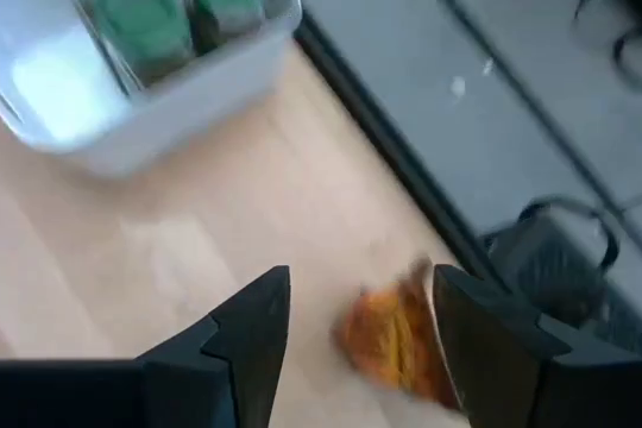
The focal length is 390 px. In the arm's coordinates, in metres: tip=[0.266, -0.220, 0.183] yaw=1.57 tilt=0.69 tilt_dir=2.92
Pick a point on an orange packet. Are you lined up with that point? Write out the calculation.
Orange packet: at (384, 337)
Where the gripper would land, going straight down: (293, 315)
Offset right in the image ≈ 0.043 m
Offset up in the image ≈ -0.015 m
Image right, in the arm's axes = (cos(yaw), sin(yaw)) = (cos(1.57), sin(1.57)) = (0.001, 1.000)
Image up, in the arm's axes = (-sin(yaw), cos(yaw)) = (-1.000, 0.001)
Move = offset right × image right + offset up × image up = 0.043 × (0.001, 1.000) + (-0.015) × (-1.000, 0.001) = (0.015, 0.043) m
Target = tip + move = (0.266, -0.220) + (0.015, 0.043) = (0.281, -0.177) m
Distance to move = √(0.015² + 0.043²) = 0.046 m
Lined up (within 0.02 m)? 0.046 ≥ 0.02, so no
